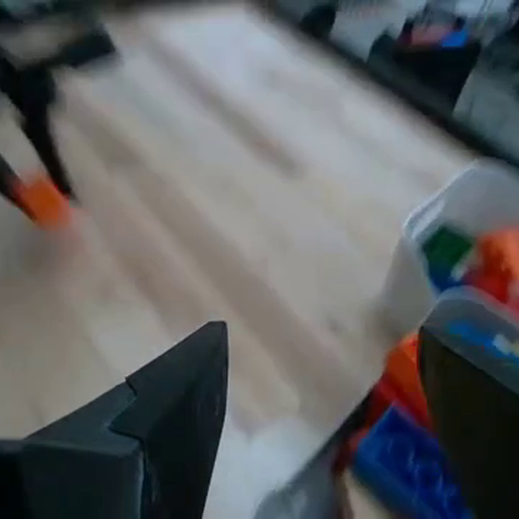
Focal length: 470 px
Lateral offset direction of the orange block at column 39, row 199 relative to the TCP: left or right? left
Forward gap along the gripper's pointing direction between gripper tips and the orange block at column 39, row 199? 0.227 m
